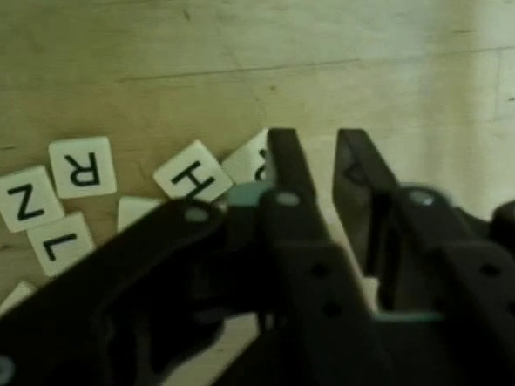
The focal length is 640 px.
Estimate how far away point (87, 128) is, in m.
0.199
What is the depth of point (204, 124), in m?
0.199
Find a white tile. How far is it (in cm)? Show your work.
Location: (30, 206)
Opposite edges: (14, 172), (38, 224)
Size in pixels = √((38 - 14)² + (224 - 172)²) = 57 px
Real size ≈ 1.9 cm
Distance = focal length × real size / size in pixels = 640 × 1.9 / 57 = 21.3 cm
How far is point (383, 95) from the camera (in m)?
0.196
